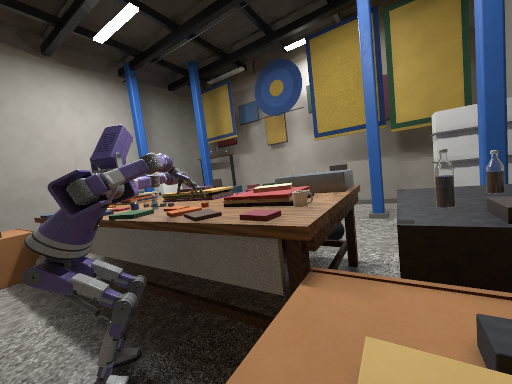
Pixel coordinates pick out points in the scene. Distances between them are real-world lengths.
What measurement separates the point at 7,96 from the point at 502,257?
20.823ft

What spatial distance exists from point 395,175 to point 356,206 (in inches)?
40.25

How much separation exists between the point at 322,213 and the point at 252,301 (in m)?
1.092

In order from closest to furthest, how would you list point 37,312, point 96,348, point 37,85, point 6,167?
point 96,348
point 37,312
point 6,167
point 37,85

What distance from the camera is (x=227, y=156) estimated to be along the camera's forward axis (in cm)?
706.8

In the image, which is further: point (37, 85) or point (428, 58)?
point (37, 85)

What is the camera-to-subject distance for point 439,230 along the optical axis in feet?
2.705

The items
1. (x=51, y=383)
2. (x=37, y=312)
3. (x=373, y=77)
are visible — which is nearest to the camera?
(x=51, y=383)

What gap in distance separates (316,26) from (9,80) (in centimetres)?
611.5

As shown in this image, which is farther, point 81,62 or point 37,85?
point 81,62

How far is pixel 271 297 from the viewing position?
5.900ft

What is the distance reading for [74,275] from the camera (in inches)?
42.81

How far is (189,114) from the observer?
23.993 feet

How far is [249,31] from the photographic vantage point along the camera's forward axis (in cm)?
493.9

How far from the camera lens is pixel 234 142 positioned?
21.778ft

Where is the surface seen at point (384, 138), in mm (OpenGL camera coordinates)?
(2749, 1144, -4741)

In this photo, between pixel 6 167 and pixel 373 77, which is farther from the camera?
pixel 6 167

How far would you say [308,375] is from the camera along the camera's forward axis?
1.541 feet

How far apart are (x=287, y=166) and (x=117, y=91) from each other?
15.241 feet

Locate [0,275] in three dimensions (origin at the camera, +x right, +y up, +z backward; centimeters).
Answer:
(-304.5, -99.5, -264.2)

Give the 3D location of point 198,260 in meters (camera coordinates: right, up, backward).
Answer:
(-0.333, -0.397, -1.285)

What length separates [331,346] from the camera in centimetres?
53.7

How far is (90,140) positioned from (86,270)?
15.930 ft
